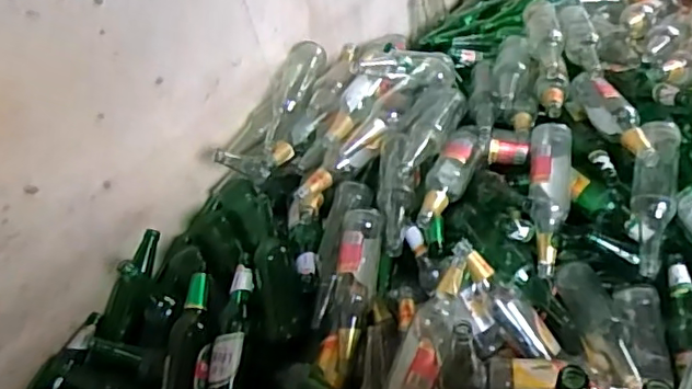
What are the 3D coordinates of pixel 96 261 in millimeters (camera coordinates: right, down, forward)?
(-439, 118, 1141)

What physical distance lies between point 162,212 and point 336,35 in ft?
1.742

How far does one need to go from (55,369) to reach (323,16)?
2.771ft

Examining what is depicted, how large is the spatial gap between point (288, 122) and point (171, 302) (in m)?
0.392

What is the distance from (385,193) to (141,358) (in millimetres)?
501

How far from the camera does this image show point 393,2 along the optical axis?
1496 mm

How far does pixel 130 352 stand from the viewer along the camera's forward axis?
1.097 meters

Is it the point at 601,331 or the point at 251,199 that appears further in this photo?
the point at 251,199

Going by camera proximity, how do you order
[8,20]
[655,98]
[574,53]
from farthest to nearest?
[574,53]
[655,98]
[8,20]

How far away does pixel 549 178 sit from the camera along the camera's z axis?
3.378 ft

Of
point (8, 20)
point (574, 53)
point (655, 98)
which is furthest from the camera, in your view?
point (574, 53)

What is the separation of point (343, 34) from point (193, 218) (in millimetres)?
518

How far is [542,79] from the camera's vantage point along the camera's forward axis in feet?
3.740

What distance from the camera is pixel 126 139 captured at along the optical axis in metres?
1.117

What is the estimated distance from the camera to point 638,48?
3.849ft

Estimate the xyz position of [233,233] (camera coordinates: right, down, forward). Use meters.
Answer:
(-0.209, 0.074, 1.191)

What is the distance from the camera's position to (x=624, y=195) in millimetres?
1014

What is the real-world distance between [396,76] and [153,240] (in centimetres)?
55.7

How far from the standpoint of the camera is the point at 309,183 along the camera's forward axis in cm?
110.6

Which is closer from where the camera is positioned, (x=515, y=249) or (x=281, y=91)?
(x=515, y=249)

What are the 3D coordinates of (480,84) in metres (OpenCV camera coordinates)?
(0.274, -0.224, 1.256)

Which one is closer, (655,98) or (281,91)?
(655,98)

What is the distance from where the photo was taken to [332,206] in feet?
3.714
